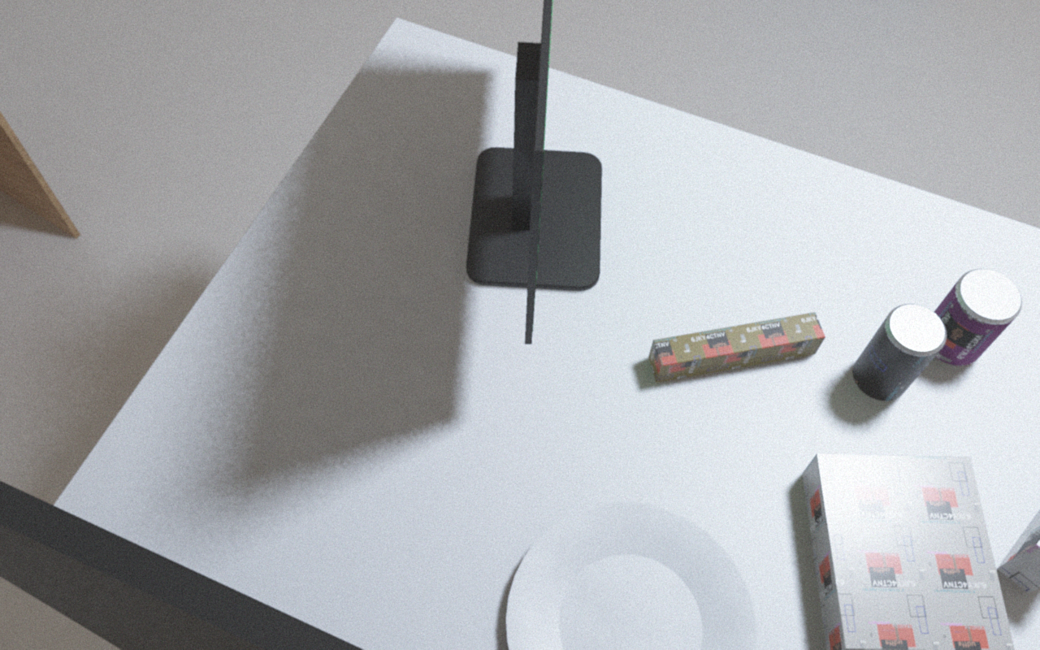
Which has more distance from the camera: the spot at column 916, row 483 or the monitor at column 560, row 199?
The monitor at column 560, row 199.
Distance of the can at column 899, row 352 from the lens?
1.05 m.
Camera-to-spot at column 819, row 345 range?
1.15 m.
Find the real distance, not the image one, between the monitor at column 560, row 199 and the box at column 735, row 346.
0.31 m.
Depth check: is the spot at column 487, row 58 in front of the box at column 735, row 346 from the camera's point of view? Yes or no?
No.
What distance separates the spot at column 285, row 126 from the camera?
2.41 m.
What's the distance from my viewpoint to the spot at column 509, row 114?
1.36 m.
